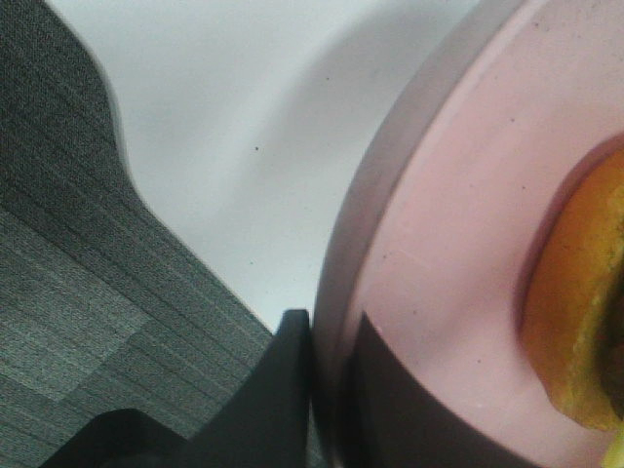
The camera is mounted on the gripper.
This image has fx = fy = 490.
depth of the round pink plate at column 440, row 224 (metres): 0.120
depth order the spot at column 438, row 368 vs the spot at column 168, row 402 - farther: spot at column 168, row 402
point-to-point distance the round pink plate at column 440, row 224–the spot at column 325, row 173 (metres): 0.117
the spot at column 589, row 52 / the spot at column 610, row 206 distance (metres): 0.041
viewer distance to the spot at column 589, row 52 (metres): 0.117
